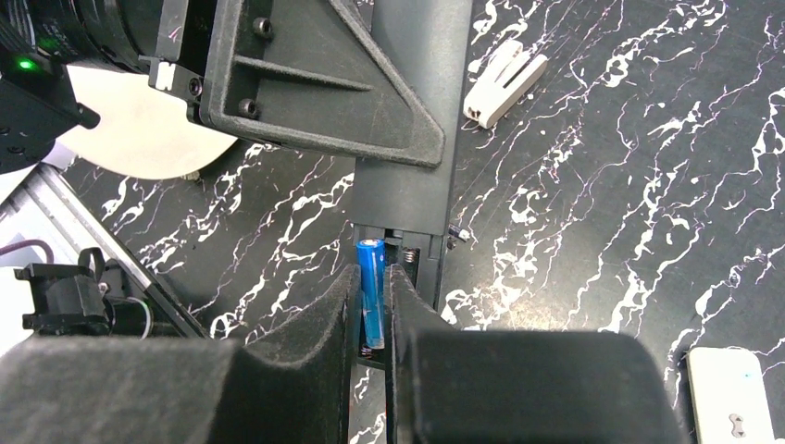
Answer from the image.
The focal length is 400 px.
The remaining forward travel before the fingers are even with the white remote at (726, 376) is 2.9 centimetres.
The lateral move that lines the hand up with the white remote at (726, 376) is 28.4 centimetres to the right.
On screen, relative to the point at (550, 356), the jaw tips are higher.
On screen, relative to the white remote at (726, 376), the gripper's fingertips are higher.
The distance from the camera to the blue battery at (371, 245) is 14.4 centimetres.
